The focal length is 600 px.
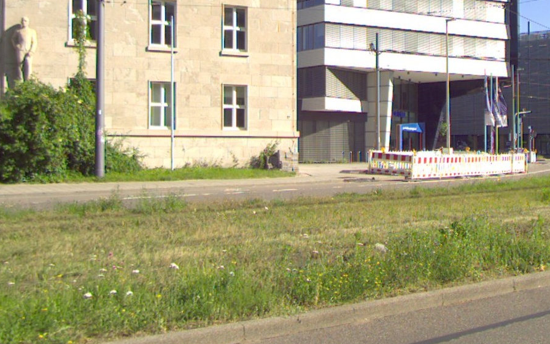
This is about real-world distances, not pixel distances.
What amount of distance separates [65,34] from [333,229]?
19.9 m

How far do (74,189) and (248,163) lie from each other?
35.5 ft

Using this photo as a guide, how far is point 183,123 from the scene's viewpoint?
27.2m

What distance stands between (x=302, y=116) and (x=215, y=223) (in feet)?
149

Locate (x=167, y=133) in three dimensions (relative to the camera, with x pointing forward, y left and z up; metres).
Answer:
(26.86, 4.66, 1.64)

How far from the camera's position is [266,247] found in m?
7.72

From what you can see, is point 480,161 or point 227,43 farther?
point 227,43

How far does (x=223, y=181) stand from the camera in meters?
21.7

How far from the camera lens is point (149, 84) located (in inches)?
1073

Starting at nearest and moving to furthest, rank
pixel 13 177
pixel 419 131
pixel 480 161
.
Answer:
1. pixel 13 177
2. pixel 480 161
3. pixel 419 131

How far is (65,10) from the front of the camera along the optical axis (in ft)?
83.9

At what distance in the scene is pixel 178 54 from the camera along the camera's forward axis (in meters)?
27.0

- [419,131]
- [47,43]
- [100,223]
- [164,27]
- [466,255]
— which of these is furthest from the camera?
[419,131]

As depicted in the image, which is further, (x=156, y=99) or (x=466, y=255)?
(x=156, y=99)

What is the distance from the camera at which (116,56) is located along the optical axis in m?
26.2

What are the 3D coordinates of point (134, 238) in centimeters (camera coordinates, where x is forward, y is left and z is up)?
(858, 192, -87)

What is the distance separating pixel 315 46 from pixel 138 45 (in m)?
28.1

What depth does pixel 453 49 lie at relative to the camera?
189 ft

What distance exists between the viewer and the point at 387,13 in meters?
54.2

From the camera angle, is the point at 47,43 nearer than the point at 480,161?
Yes

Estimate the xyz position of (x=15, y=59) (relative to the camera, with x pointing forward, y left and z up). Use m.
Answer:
(24.65, 10.32, 4.32)

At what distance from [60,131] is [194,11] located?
909 cm

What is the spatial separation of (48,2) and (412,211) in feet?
64.9
